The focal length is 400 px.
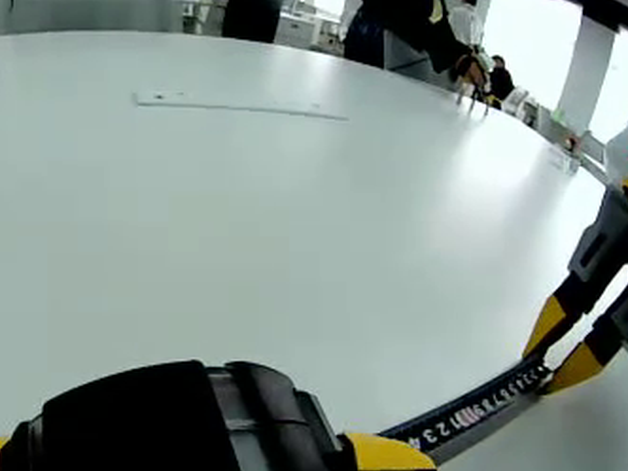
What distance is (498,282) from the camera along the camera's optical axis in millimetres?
341

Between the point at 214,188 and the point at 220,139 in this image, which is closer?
the point at 214,188

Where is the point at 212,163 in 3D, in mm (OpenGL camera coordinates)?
(-88, 65, -345)

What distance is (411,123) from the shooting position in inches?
28.46

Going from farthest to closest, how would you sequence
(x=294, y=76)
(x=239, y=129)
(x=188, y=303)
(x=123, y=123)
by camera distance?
(x=294, y=76) → (x=239, y=129) → (x=123, y=123) → (x=188, y=303)

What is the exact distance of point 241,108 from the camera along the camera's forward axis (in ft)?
1.650

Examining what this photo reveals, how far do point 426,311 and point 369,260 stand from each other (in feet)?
0.187

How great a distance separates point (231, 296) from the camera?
220 mm

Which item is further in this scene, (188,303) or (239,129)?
(239,129)

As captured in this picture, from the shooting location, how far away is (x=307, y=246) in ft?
0.933

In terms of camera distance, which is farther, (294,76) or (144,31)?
(144,31)

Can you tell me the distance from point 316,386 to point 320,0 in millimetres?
6917

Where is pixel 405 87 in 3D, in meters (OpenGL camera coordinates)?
(0.295, 0.429, -1.122)

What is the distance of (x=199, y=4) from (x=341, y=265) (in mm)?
3409

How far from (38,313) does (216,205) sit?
156mm

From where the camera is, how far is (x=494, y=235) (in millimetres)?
429

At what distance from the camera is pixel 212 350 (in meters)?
0.185

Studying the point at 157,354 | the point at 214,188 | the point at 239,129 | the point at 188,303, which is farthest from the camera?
the point at 239,129

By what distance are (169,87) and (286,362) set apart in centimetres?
44.8

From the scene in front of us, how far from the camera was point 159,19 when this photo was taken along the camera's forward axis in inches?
38.75

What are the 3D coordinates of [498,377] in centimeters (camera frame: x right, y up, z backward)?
(12.7, -8.6, -23.1)

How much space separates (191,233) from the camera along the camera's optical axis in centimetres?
25.3

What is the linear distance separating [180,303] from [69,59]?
0.591m
